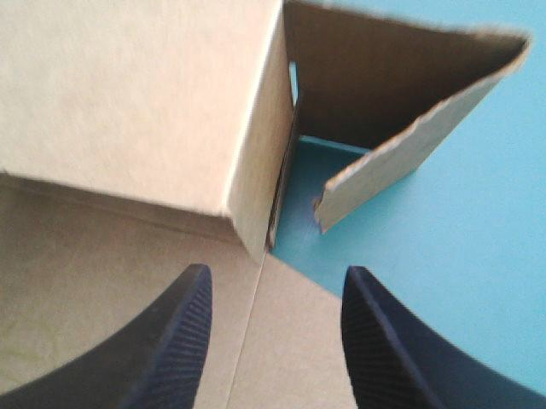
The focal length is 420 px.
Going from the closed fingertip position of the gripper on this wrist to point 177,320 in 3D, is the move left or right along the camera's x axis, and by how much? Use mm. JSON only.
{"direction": "left", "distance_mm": 21}

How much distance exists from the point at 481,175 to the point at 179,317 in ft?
1.032

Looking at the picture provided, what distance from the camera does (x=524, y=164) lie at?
340 mm

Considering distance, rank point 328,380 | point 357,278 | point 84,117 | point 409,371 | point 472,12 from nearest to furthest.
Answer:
point 409,371 < point 357,278 < point 84,117 < point 328,380 < point 472,12

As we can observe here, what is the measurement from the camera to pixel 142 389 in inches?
2.48

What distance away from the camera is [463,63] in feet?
0.672

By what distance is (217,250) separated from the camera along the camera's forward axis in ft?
1.093

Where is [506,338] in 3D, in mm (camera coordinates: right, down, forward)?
(170, 112, 309)

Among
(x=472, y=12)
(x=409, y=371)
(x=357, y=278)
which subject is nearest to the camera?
(x=409, y=371)

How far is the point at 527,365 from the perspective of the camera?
304 mm

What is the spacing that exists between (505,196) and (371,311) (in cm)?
29.1

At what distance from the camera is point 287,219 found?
1.104 feet

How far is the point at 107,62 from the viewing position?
174mm

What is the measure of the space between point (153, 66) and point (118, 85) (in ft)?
0.053

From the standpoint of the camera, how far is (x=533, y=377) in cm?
30.2

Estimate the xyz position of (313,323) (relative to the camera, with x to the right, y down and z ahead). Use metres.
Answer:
(0.031, 0.103, 0.313)

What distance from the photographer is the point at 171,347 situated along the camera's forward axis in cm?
8.1

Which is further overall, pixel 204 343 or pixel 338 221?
pixel 338 221

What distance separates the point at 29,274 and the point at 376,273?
0.277 meters

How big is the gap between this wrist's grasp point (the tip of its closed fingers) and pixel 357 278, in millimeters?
26

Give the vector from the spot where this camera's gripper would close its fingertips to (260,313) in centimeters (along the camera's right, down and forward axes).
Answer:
(-1.0, 6.4, 19.4)

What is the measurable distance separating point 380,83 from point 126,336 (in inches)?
8.02

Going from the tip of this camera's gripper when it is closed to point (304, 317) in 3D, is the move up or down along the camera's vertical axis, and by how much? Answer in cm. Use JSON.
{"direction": "down", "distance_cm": 6.7}

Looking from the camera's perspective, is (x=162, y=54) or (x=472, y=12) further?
(x=472, y=12)

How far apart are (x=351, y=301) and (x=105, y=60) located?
0.450 feet

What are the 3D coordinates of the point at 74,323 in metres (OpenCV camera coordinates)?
(-0.153, 0.108, 0.330)

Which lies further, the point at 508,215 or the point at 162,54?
the point at 508,215
